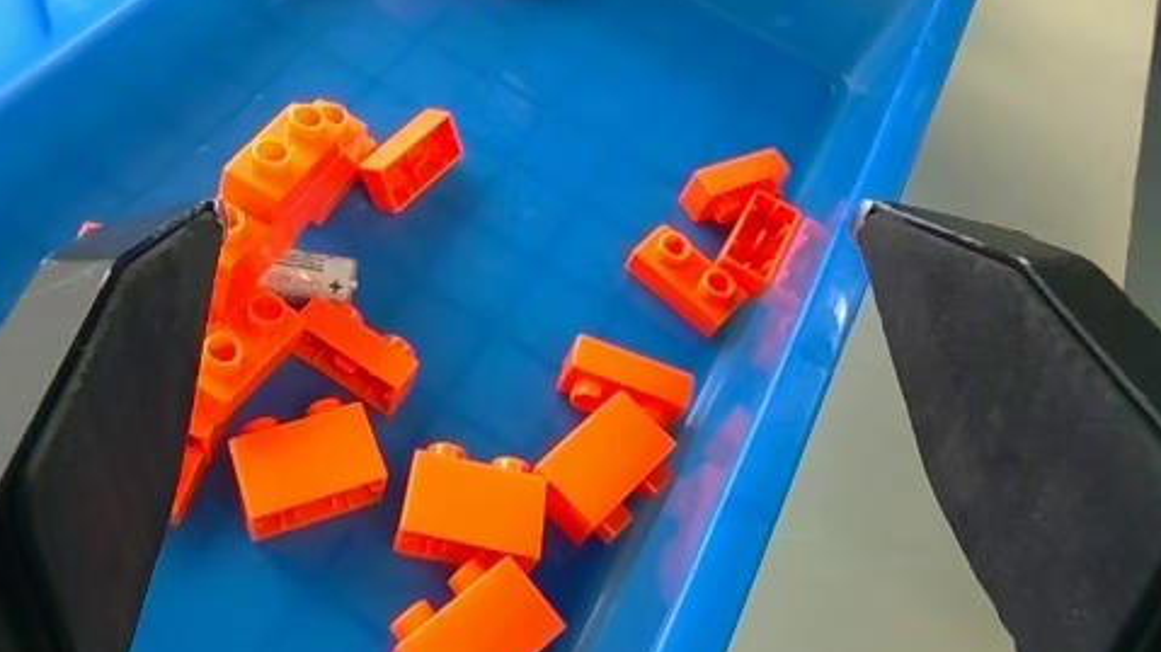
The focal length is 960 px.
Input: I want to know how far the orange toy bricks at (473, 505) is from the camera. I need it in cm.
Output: Somewhere near 19.3 centimetres.
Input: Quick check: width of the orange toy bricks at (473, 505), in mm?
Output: Probably around 20 millimetres.
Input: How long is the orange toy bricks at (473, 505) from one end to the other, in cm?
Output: Approximately 2.9 centimetres.
